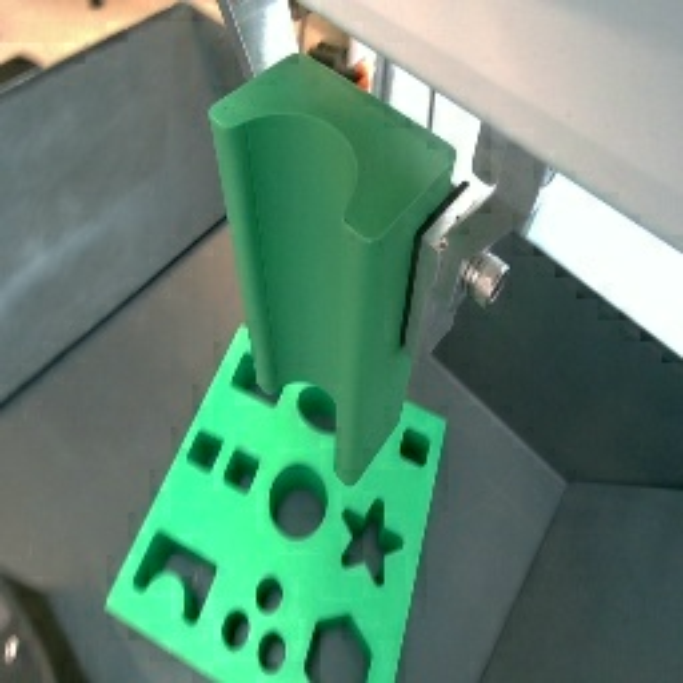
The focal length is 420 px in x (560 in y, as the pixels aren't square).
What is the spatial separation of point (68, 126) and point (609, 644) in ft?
2.163

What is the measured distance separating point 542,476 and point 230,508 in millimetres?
323

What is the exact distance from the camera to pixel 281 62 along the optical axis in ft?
0.433

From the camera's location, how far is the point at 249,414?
408mm

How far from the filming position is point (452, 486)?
43.4 centimetres

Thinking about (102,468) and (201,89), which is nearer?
(102,468)

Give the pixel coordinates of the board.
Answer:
(281, 521)

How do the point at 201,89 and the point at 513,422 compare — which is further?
the point at 201,89

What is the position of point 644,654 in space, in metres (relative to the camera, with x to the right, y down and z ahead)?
(0.227, 0.172, 0.302)

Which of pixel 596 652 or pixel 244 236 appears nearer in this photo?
pixel 244 236

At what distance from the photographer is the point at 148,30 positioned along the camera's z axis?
52.4 centimetres

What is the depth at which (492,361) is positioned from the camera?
0.450 m

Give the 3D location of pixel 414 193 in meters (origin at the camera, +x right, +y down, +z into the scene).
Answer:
(0.020, -0.027, 0.102)

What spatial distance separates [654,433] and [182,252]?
0.546 meters

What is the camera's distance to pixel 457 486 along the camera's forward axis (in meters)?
0.434

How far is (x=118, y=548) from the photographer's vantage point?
1.305 feet

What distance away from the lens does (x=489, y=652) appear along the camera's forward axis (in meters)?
0.369

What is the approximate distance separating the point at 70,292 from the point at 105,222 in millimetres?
75
